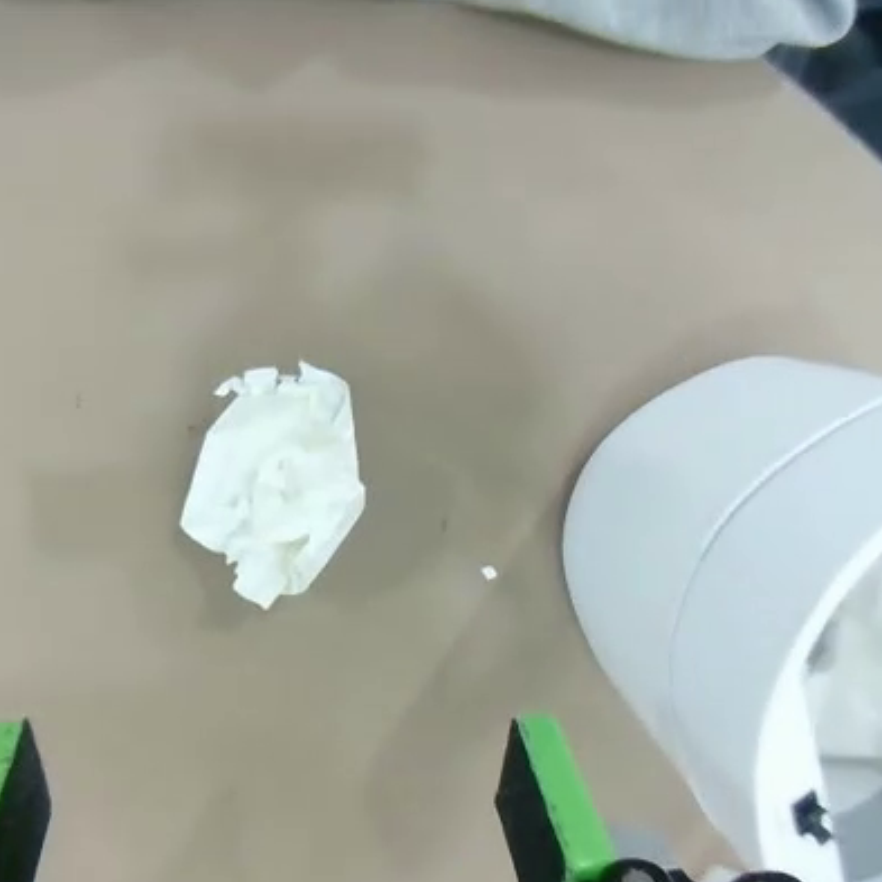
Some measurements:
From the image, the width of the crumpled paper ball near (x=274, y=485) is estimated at 0.052 meters.
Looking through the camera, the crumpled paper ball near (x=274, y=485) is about 0.237 meters away.
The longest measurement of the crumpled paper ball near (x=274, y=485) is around 0.074 meters.
